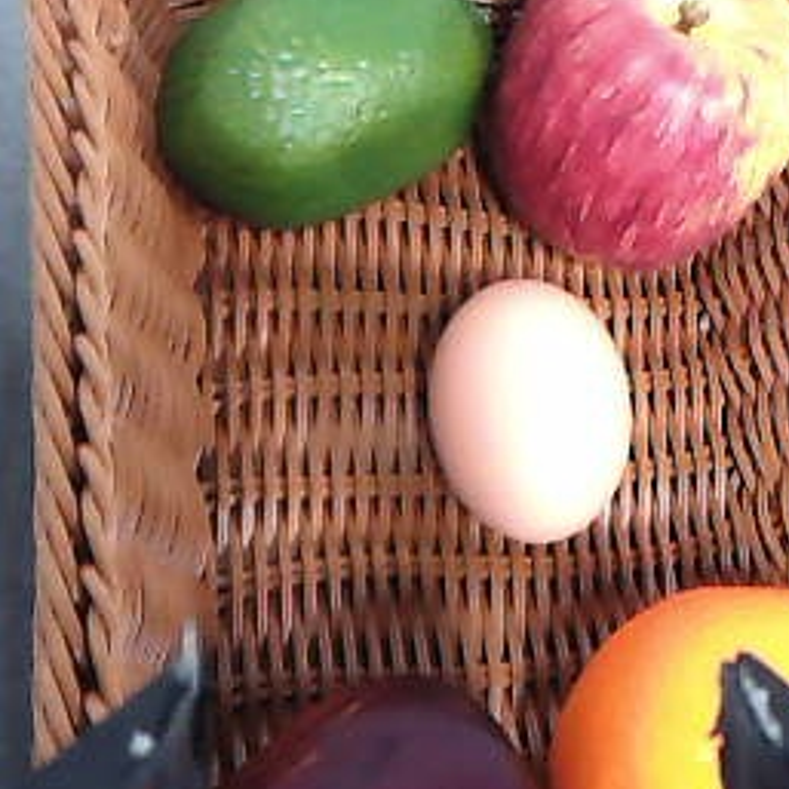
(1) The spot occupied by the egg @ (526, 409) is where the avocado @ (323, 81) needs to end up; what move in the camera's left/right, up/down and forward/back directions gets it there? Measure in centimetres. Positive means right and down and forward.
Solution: [4.2, 6.8, 0.0]
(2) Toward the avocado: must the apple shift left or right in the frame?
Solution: left
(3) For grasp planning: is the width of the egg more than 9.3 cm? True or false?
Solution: False
